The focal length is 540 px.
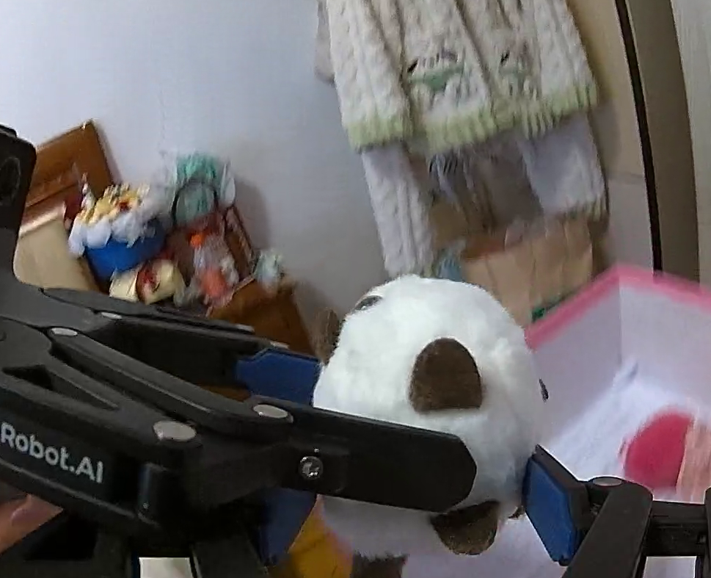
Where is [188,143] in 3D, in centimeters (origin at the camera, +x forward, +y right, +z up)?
(144.2, -47.0, 40.7)

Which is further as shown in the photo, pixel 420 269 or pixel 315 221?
pixel 315 221

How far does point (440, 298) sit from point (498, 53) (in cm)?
106.1

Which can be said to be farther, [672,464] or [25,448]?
[672,464]

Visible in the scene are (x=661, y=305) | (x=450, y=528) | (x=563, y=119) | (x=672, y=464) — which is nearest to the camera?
(x=450, y=528)

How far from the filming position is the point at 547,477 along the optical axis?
0.363 ft

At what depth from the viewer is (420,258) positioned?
46.35 inches

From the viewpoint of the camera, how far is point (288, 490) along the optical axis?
0.350 ft

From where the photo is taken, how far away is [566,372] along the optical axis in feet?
1.246

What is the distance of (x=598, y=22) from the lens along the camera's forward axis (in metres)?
1.024

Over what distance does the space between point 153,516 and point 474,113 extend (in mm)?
1057

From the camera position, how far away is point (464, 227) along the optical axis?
1.647m

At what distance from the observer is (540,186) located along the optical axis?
4.225 feet

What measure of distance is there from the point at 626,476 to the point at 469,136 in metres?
0.831

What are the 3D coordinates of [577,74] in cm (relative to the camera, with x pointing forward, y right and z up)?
(103.4, 45.7, 46.7)

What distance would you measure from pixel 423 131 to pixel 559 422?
2.541ft

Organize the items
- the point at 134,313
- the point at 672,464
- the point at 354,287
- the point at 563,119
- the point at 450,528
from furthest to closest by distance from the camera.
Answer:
1. the point at 354,287
2. the point at 563,119
3. the point at 672,464
4. the point at 134,313
5. the point at 450,528

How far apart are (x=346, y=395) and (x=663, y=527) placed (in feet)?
0.257

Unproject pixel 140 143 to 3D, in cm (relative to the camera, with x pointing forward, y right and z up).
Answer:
(139.5, -59.7, 40.6)

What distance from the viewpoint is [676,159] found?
1079 mm

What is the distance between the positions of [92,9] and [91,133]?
0.347 meters

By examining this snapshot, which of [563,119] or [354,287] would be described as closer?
[563,119]

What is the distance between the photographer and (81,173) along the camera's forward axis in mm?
1322
